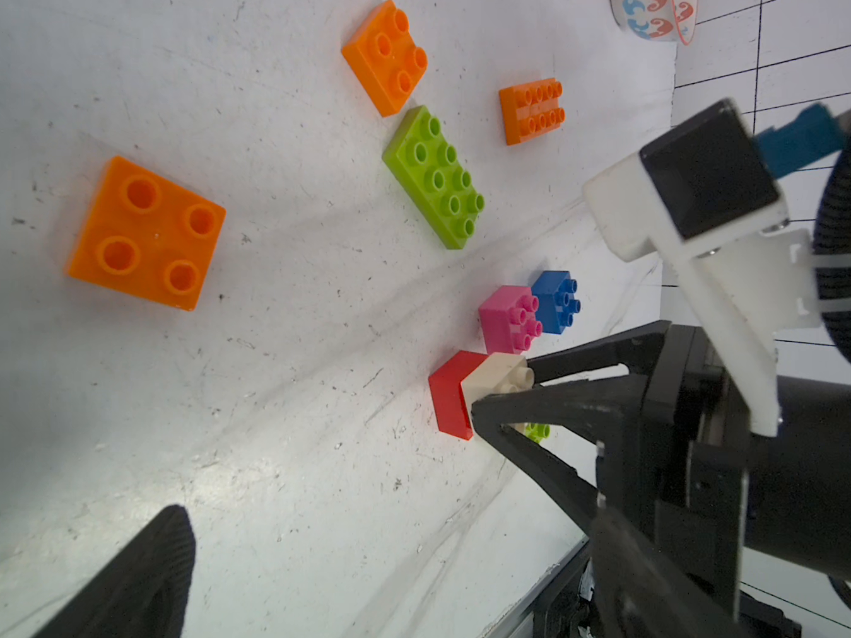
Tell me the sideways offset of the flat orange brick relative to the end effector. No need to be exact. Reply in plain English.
I need to move sideways to line up with the flat orange brick, and the move is 67 millimetres left.
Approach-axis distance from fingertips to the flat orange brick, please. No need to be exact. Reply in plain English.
In the gripper's forward direction, the gap from the tips to the flat orange brick measures 46 millimetres.
